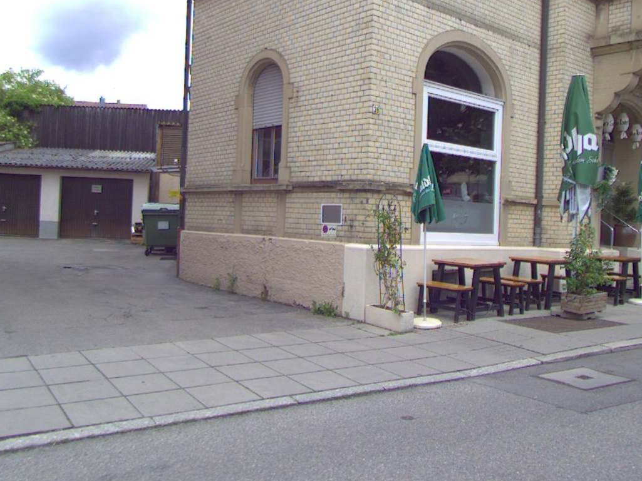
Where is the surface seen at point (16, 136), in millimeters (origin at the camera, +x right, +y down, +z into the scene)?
(-13460, -4411, 26055)

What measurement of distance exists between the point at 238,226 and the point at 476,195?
4.22 metres

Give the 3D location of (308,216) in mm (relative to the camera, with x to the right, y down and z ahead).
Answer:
(-208, -354, 9434)

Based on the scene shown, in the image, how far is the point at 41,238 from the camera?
1919 cm

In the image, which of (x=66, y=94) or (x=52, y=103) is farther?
(x=66, y=94)

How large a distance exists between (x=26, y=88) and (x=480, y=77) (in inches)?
958

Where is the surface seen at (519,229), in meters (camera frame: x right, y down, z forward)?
(3.54, -0.21, 11.43)

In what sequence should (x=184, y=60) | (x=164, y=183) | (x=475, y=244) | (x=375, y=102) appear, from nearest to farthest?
(x=375, y=102) → (x=475, y=244) → (x=184, y=60) → (x=164, y=183)

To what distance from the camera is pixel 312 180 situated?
9.22 m

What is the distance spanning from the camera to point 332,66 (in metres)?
9.01

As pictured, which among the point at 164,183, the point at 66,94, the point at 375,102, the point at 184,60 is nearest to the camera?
the point at 375,102

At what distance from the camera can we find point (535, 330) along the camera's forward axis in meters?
7.94

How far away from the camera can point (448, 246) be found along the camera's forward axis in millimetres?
9844

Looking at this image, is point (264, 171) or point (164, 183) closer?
point (264, 171)

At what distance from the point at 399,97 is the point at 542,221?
412cm

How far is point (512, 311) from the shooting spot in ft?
30.2

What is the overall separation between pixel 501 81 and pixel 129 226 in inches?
548

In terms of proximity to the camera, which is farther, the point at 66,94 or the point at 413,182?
the point at 66,94

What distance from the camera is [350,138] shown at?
878 centimetres

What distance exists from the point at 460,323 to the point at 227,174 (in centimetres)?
495

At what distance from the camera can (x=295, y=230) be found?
9675mm

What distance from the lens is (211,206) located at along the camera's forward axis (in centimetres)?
1139

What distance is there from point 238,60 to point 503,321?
20.1ft
